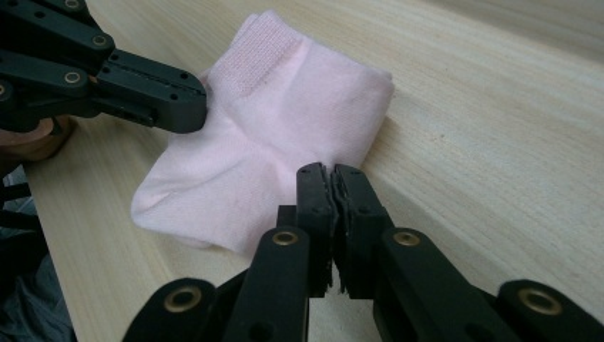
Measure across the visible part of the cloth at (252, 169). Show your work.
Actual span ~ 6.7 cm
Edge pixels: (211, 243), (322, 45)
Span in pixels = sqrt((322 - 211)**2 + (243 - 45)**2) = 227 px
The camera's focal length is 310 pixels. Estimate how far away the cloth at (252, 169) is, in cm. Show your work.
Depth = focal length * actual span / span in pixels = 310 * 6.7 / 227 = 9.1 cm
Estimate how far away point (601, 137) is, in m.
0.095
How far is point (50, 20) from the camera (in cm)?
12.0
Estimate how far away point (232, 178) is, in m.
0.099
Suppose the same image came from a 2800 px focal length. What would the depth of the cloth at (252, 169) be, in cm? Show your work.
Depth = focal length * actual span / span in pixels = 2800 * 6.7 / 227 = 82.6 cm
